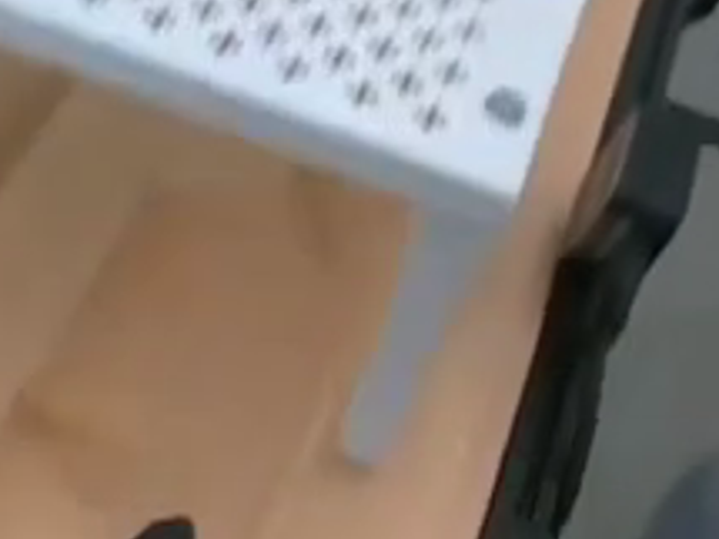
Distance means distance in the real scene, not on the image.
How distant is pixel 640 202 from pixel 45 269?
202 mm

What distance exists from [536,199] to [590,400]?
3.33 inches

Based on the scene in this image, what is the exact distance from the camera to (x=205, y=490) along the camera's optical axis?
328 mm

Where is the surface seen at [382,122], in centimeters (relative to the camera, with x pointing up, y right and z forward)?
(3.1, 0.4, 24.2)

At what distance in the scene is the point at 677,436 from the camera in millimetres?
1453

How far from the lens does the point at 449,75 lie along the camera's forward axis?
0.838 ft

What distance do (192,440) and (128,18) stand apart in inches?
5.63

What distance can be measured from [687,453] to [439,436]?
46.06 inches

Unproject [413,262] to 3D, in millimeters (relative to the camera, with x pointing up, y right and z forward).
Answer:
(1, 12, 272)

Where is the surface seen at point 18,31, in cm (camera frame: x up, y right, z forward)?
(5.4, -7.8, 24.8)

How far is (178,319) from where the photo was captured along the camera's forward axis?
362 mm

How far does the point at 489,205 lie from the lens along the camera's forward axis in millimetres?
244

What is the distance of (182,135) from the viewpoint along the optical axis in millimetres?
410

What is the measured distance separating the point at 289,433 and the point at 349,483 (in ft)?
0.083

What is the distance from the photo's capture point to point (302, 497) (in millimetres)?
334

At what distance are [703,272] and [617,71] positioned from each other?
120.9 cm

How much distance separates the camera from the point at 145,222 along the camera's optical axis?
0.383 metres

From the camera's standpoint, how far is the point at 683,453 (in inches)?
56.72
